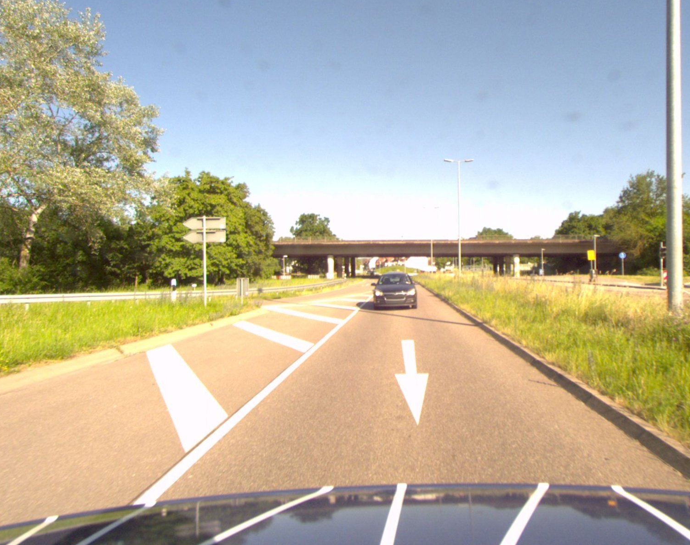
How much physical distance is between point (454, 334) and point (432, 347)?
6.06ft

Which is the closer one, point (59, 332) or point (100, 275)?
point (59, 332)

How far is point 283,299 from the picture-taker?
2775cm

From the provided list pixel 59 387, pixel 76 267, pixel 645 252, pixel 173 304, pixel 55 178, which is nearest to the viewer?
pixel 59 387

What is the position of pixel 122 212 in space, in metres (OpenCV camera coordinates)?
(-12.56, -3.47, 26.26)

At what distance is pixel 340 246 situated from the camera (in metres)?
78.4

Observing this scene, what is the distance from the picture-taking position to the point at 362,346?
30.1 feet

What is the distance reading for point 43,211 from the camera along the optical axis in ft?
96.4

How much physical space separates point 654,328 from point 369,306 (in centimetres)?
1384

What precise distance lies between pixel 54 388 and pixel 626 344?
30.2 feet

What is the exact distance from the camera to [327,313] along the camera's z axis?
17.0m

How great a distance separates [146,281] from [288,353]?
46.8 metres

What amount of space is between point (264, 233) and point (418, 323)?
32227 millimetres

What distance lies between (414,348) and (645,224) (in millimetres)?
67481

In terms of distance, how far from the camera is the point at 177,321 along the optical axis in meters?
13.0

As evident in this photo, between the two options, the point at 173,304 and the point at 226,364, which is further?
the point at 173,304

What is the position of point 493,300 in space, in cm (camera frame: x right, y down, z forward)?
(522, 97, 1400)

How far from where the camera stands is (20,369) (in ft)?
24.6

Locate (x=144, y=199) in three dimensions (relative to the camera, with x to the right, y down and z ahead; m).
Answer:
(-11.76, -4.37, 27.19)

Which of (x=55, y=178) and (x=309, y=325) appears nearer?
(x=309, y=325)

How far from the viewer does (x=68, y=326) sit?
37.5ft

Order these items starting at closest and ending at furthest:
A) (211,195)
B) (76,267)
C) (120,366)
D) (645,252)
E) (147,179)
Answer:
(120,366) → (147,179) → (211,195) → (76,267) → (645,252)

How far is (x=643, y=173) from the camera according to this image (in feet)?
206
